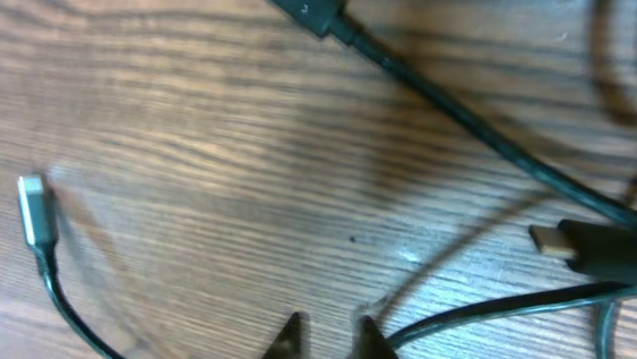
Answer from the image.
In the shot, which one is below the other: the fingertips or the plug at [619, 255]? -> the fingertips
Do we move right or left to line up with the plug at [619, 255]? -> right
